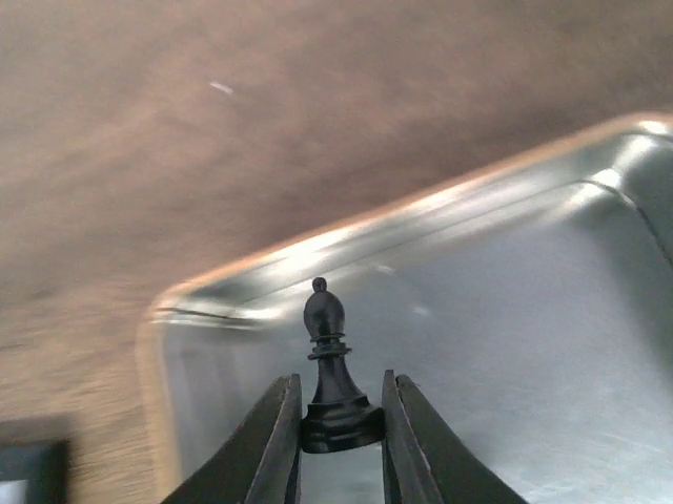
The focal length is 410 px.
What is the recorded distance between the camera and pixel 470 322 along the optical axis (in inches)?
6.45

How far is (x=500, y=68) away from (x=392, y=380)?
0.545ft

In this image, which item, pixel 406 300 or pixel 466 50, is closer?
pixel 406 300

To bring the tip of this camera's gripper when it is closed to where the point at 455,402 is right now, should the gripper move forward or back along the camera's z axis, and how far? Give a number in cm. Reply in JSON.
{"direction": "forward", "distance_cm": 6.3}

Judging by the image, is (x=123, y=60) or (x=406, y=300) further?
(x=123, y=60)

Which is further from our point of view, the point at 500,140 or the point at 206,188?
the point at 206,188

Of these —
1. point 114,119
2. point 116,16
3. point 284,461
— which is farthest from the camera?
point 116,16

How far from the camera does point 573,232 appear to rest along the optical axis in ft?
0.53

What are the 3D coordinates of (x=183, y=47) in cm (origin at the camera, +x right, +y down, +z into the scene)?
(-8.9, -12.1, 24.1)

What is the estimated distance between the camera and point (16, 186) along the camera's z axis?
0.813 ft

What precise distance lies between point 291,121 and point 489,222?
0.361 ft

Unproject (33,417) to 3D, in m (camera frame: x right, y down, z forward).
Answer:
(-0.154, 0.084, 0.207)

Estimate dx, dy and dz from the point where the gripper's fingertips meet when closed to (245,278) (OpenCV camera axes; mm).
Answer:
(-34, -25, 56)

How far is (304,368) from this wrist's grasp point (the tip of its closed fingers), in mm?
84

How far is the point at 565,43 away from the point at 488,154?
0.209 ft

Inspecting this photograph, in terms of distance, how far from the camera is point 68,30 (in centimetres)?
27.0

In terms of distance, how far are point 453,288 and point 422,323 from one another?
2.0 centimetres

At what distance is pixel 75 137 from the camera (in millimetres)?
246

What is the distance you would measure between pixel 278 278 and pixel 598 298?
0.404 ft

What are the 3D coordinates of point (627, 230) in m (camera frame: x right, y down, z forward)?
(0.113, -0.008, 0.157)

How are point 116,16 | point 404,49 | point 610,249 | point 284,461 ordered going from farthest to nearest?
point 116,16
point 404,49
point 610,249
point 284,461

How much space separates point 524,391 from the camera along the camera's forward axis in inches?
6.04

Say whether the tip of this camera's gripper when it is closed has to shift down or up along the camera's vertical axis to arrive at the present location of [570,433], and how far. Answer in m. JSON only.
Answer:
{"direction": "down", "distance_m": 0.031}

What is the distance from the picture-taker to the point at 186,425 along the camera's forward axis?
18.5 cm

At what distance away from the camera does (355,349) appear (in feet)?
0.56

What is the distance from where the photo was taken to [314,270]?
6.82 inches

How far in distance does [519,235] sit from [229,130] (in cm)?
15.3
